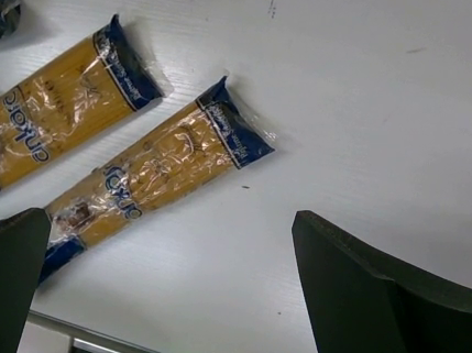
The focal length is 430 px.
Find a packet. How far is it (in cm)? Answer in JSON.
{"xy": [99, 83], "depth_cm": 38.6}
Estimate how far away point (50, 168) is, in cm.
43.3
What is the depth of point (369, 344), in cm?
8.7
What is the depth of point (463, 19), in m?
0.34
